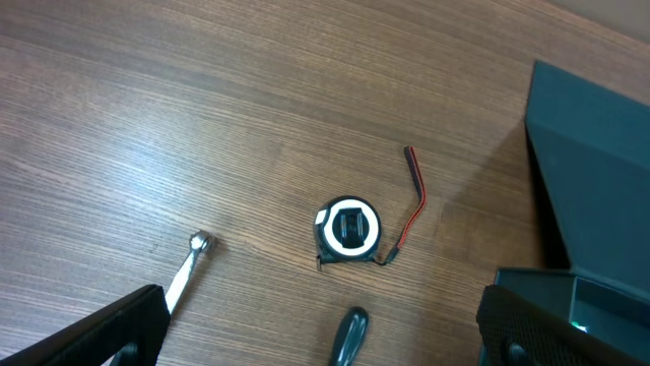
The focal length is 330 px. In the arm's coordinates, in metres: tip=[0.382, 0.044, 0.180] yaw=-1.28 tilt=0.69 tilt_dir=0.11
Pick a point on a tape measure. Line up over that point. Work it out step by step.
Tape measure: at (346, 223)
Going straight down, the gripper lands at: (290, 272)
Error right in the image ≈ 0.042 m
Error up in the image ≈ 0.040 m
Image right, in the arm's axes = (cos(yaw), sin(yaw)) = (cos(-1.28), sin(-1.28)) = (0.287, -0.958)
Image up, in the arm's axes = (-sin(yaw), cos(yaw)) = (0.958, 0.287)
Move = error right × image right + error up × image up = 0.042 × (0.287, -0.958) + 0.040 × (0.958, 0.287) = (0.050, -0.029) m
New position = tip + move = (0.382, 0.044) + (0.050, -0.029) = (0.432, 0.015) m
Length of the move = √(0.050² + (-0.029)²) = 0.058 m
Lined up already (within 0.02 m)? 0.058 ≥ 0.02, so no
